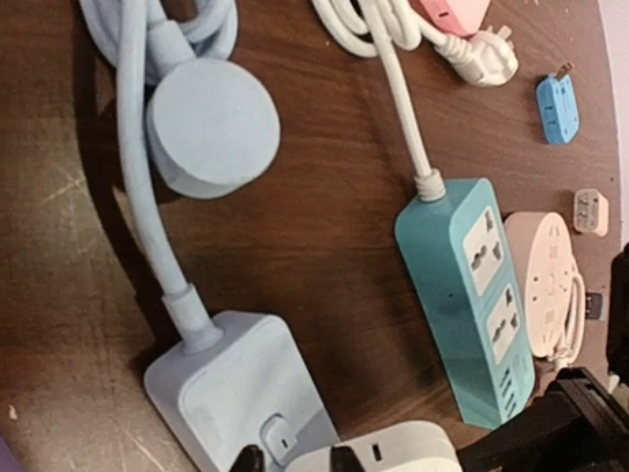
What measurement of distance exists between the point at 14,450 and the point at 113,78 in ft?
0.388

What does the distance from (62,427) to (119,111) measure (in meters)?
0.095

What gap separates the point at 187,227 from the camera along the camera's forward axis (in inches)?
5.73

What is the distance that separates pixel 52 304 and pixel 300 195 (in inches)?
3.90

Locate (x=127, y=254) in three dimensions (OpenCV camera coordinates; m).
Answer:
(-0.057, 0.006, 0.132)

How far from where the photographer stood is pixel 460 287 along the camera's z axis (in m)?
0.205

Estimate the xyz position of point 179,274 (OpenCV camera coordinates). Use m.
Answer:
(-0.037, 0.011, 0.122)

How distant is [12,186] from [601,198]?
1.538 feet

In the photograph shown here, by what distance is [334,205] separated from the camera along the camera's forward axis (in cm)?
18.9

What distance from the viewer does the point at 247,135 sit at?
0.388 feet

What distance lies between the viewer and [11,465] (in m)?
0.095

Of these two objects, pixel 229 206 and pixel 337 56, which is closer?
pixel 229 206

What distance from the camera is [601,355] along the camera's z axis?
53.1 cm

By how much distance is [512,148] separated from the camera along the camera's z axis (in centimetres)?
30.4

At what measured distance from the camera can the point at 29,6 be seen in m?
0.106

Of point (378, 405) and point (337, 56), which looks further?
point (378, 405)

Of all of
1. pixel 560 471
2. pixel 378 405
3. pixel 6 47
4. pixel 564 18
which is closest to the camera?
pixel 6 47

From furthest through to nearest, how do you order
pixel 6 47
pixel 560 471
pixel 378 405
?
pixel 378 405
pixel 560 471
pixel 6 47

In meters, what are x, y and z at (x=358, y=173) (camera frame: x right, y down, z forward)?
(0.019, -0.027, 0.198)

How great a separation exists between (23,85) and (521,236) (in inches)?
10.67

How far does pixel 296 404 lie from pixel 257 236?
0.061 meters

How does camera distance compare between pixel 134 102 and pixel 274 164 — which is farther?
pixel 274 164

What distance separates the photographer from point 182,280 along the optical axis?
0.122 metres
